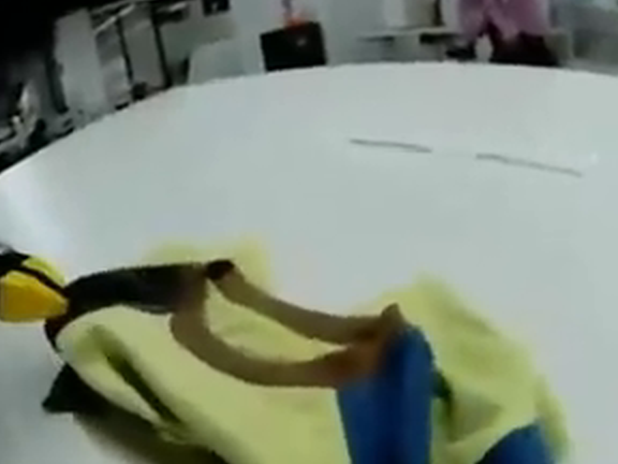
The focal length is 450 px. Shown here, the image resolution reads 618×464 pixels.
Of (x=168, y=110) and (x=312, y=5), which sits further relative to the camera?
(x=312, y=5)

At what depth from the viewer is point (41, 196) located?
815 millimetres

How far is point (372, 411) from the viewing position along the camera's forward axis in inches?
5.73

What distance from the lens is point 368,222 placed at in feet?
1.183

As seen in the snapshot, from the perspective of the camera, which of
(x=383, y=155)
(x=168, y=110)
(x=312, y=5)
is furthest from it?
(x=312, y=5)

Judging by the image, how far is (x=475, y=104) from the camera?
0.631 metres

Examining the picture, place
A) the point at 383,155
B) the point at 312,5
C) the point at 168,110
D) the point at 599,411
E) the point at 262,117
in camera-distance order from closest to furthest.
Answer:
the point at 599,411 → the point at 383,155 → the point at 262,117 → the point at 168,110 → the point at 312,5

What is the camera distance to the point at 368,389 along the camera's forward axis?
0.157 meters

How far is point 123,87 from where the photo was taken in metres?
5.170

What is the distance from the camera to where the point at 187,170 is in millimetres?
628

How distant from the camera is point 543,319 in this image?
0.216m

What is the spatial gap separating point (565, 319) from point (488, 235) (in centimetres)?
10.3

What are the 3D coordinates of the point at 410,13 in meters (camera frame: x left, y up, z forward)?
(-0.567, 1.384, 2.583)

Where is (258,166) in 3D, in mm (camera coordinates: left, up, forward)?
(63, 81, 558)

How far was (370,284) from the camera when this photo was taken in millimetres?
286

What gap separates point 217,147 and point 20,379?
18.60 inches

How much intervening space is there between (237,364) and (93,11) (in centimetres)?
598.6

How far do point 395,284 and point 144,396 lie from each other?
0.534 feet

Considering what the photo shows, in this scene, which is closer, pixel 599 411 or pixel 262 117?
pixel 599 411

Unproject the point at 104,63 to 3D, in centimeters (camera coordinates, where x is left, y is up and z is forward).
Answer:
(260.6, 210.5, 499.0)

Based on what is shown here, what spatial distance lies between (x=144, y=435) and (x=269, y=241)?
0.193 metres

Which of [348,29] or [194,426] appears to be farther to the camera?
[348,29]

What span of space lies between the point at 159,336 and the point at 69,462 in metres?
0.101
